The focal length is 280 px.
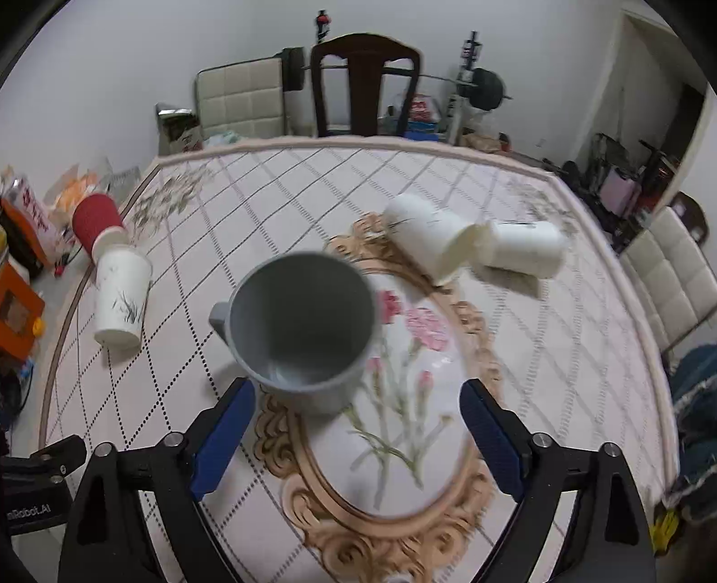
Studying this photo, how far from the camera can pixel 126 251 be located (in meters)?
0.21

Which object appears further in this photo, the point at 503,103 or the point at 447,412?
the point at 503,103

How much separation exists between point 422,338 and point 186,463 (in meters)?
0.21

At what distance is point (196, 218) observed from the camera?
1.055 feet

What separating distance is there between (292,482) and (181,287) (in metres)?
0.22

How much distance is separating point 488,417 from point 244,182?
0.42 metres

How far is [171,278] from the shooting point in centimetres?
26.5

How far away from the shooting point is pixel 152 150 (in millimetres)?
683

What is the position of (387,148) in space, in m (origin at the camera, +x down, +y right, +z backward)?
(-0.256, 0.052, -0.449)

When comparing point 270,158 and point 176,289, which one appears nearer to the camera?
point 176,289

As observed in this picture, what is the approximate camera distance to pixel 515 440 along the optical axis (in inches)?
2.59

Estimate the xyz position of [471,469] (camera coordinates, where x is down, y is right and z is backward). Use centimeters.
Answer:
(14.1, 9.1, -17.6)

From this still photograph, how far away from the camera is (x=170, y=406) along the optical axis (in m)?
0.19

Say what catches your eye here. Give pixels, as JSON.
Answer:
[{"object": "grey ribbed mug", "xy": [305, 328]}]

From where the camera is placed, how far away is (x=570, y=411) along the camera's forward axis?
0.20 metres

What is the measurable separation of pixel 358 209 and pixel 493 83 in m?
1.80

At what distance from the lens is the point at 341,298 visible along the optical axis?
0.540 feet

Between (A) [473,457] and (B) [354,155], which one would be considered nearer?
(A) [473,457]
